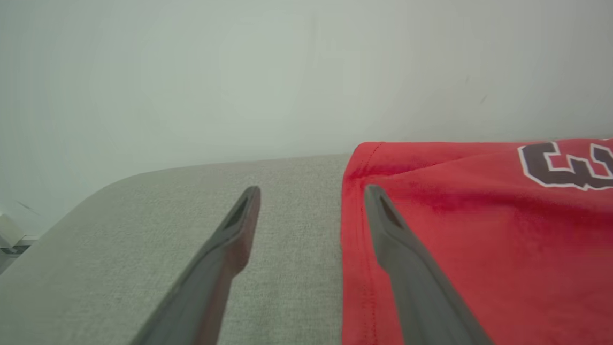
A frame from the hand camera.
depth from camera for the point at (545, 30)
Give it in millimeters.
approx. 365 millimeters
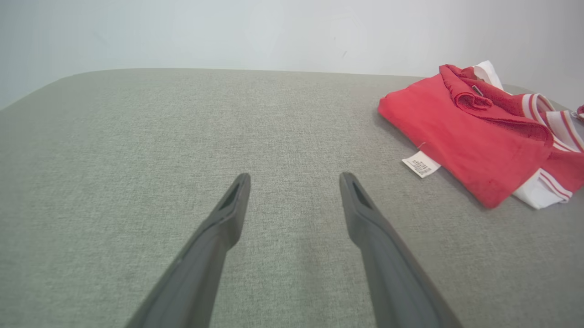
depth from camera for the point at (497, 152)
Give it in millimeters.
approx. 221 millimeters
